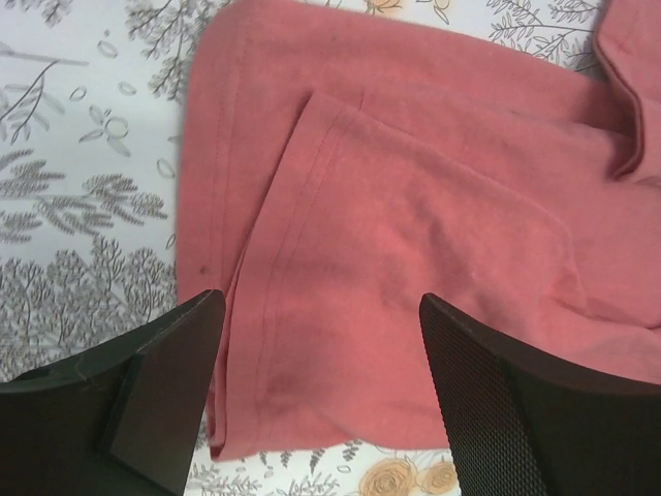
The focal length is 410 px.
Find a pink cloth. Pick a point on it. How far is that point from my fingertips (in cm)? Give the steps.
Where the fingertips would meet: at (318, 301), depth ≈ 14.9 cm
Pink cloth: at (377, 162), depth ≈ 18.3 cm
Forward = object depth − fingertip depth = 18.3 − 14.9 = 3.4 cm
Right of the fingertips ≈ 2.6 cm
Down from the fingertips ≈ -5.8 cm
Total distance = √(forward² + right² + down²) = √(3.4² + 2.6² + (-5.8)²) = 7.2 cm
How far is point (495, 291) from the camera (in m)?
0.198
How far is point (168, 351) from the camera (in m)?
0.098
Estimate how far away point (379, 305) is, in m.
0.220
